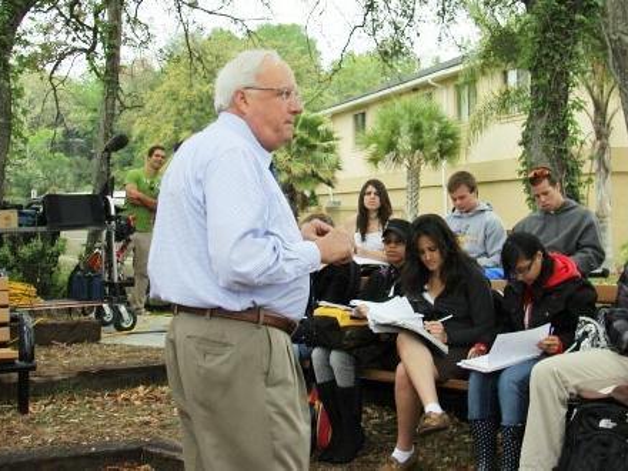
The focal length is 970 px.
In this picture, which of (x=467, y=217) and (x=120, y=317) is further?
(x=120, y=317)

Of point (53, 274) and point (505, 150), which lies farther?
point (505, 150)

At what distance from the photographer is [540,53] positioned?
393 inches

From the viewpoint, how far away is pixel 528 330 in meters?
4.83

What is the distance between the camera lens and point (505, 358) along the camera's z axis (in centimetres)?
480

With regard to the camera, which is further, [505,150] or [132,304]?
[505,150]

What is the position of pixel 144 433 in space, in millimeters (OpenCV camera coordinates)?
(-1023, 1199, 5940)

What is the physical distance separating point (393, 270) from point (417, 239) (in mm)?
609

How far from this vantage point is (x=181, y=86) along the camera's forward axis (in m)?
35.9

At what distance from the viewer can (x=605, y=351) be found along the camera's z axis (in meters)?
4.60

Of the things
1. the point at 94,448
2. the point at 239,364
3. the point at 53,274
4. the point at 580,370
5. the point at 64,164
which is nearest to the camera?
the point at 239,364

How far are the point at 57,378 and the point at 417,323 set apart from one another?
10.3 ft

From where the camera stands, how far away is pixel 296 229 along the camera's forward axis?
2992 mm

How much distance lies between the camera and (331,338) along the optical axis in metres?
5.51

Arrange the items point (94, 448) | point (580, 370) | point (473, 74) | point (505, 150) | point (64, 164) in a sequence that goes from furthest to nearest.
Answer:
point (64, 164) → point (505, 150) → point (473, 74) → point (94, 448) → point (580, 370)

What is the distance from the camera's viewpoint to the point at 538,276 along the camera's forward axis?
5.02 meters

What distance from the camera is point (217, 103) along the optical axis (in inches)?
121

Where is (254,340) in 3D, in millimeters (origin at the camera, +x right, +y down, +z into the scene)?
(-175, 312, 2892)

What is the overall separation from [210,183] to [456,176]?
14.9 feet

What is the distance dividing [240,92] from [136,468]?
2.97 m

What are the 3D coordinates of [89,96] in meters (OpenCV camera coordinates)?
(-10.75, -6.67, 47.10)

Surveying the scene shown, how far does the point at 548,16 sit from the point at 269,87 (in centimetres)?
722

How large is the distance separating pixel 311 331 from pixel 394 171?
26.4 meters
